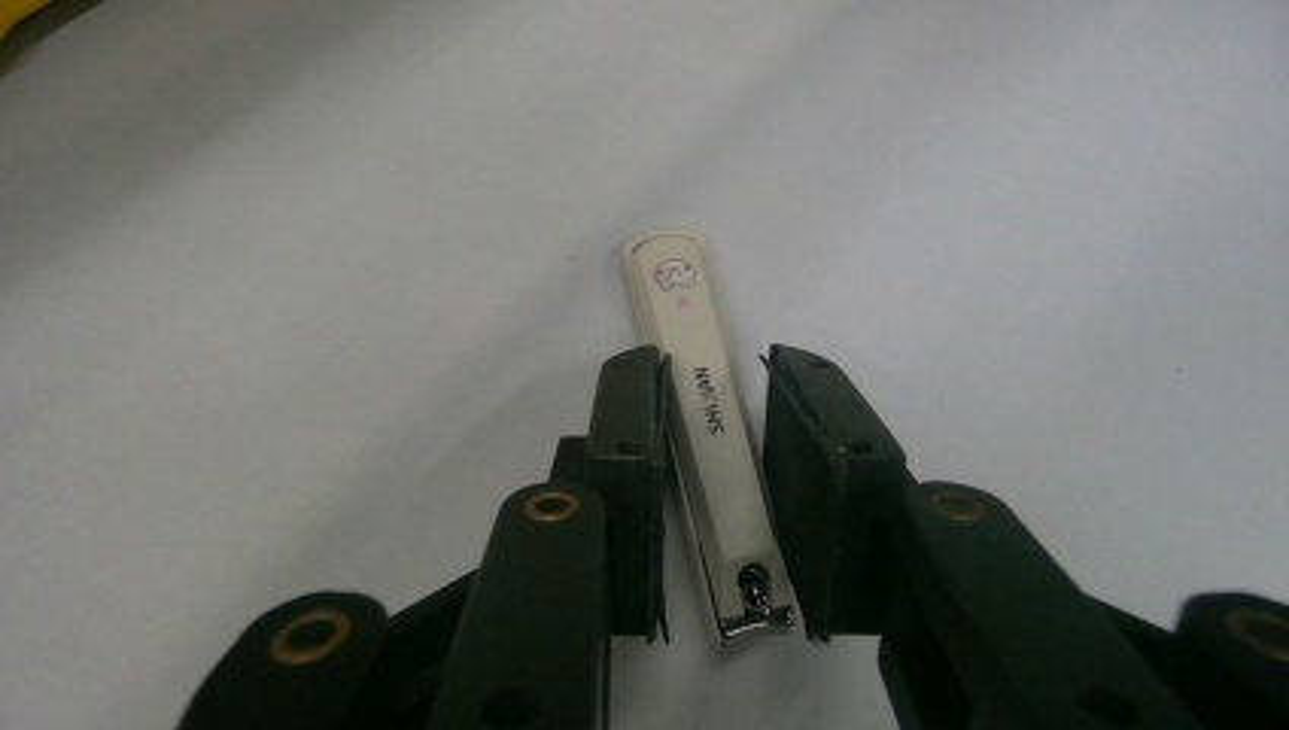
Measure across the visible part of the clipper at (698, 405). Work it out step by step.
Actual size ≈ 7.0 cm
Edge pixels: (656, 236), (756, 634)
Apparent size = √((756 - 656)² + (634 - 236)²) = 410 px
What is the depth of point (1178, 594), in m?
0.105
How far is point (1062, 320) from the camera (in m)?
0.123
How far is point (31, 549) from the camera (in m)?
0.106
